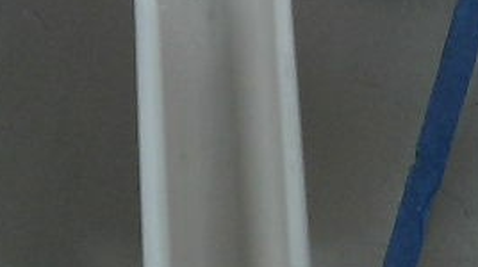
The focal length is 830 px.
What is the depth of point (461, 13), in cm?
24.3
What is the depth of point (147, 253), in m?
0.15
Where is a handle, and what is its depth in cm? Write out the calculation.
Position in the image: (220, 130)
Opposite edges: (145, 240), (305, 235)
Span in the image = sqrt((305 - 145)^2 + (240 - 235)^2) = 160 px
Physical span: about 2.8 cm
Distance from the camera = focal length * physical span / span in the image = 830 * 2.8 / 160 = 14.5 cm
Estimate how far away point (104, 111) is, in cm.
24.6
